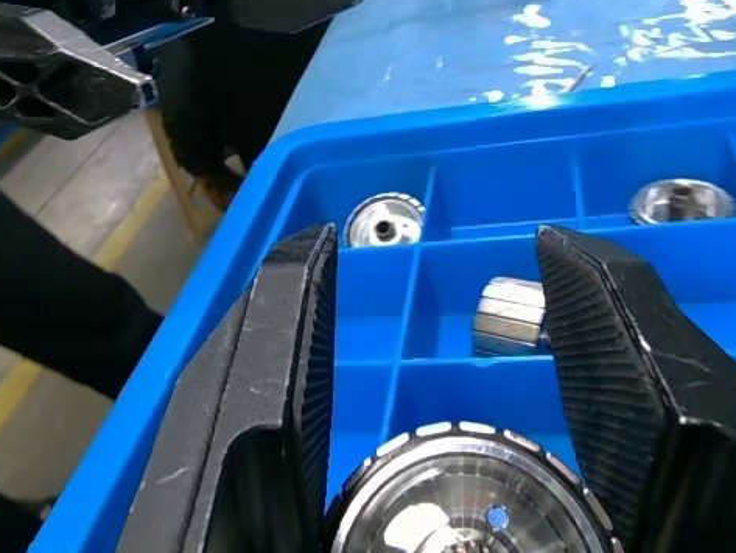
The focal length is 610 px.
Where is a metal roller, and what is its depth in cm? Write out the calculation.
Position in the image: (472, 522)
Edges: (344, 493), (592, 493)
Apparent span = 592 - 344 = 248 px
True span ≈ 2.8 cm
Distance from the camera = focal length * true span / apparent span = 610 * 2.8 / 248 = 6.9 cm
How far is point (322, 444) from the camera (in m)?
0.073
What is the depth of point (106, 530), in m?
0.141
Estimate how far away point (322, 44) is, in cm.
48.2
